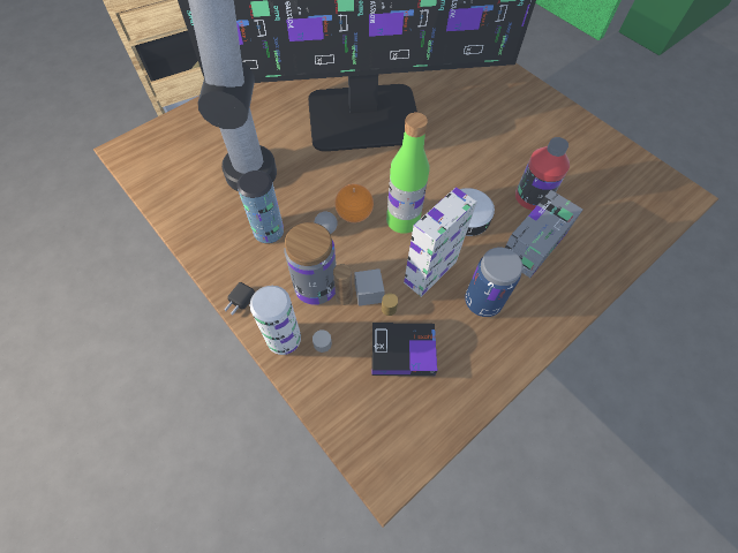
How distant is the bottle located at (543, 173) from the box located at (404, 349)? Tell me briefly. Somewhere around 375mm.
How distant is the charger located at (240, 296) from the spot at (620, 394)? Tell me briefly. Somewhere around 1148mm.
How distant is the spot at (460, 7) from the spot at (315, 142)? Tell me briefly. Somewhere around 345mm.
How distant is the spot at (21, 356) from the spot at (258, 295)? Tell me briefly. Somewhere around 1173mm.
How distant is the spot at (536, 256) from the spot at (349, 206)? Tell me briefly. Somewhere around 312mm.
